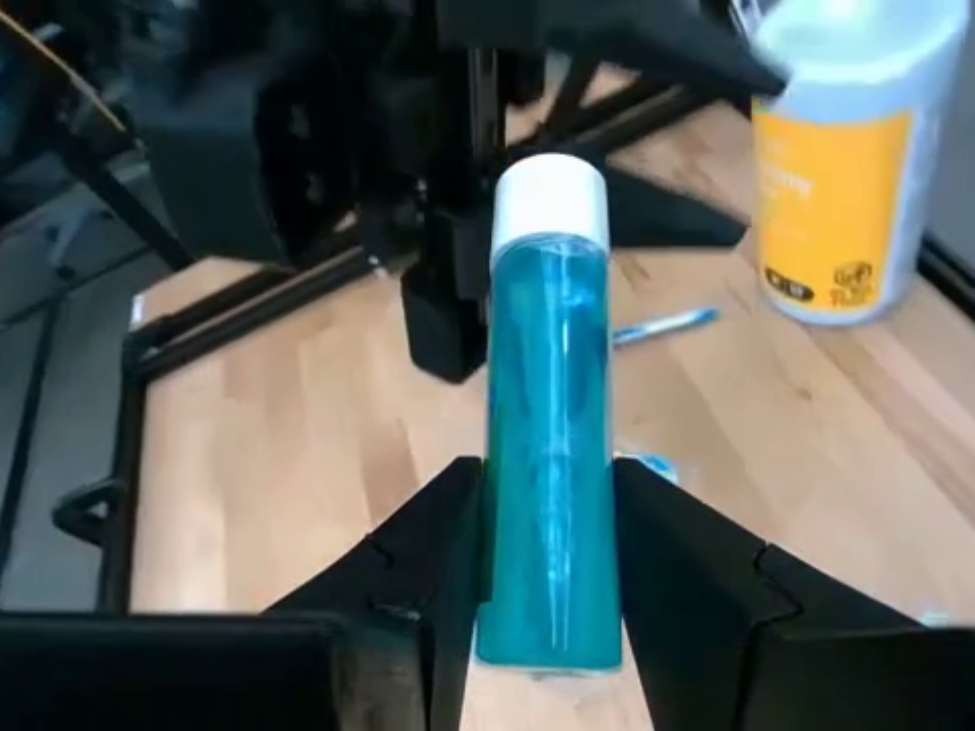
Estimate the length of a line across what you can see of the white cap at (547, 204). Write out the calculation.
True span ≈ 2.1 cm
Edges: (496, 209), (605, 200)
Apparent span = √((605 − 496)² + (209 − 200)²) = 109 px
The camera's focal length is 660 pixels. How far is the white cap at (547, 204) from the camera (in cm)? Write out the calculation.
Distance = focal length × true span ÷ apparent span = 660 × 2.1 ÷ 109 = 12.7 cm
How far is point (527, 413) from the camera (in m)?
0.101
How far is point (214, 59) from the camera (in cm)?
14.3
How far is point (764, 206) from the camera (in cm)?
45.3
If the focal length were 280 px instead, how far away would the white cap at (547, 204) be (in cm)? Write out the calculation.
Distance = focal length × true span ÷ apparent span = 280 × 2.1 ÷ 109 = 5.4 cm
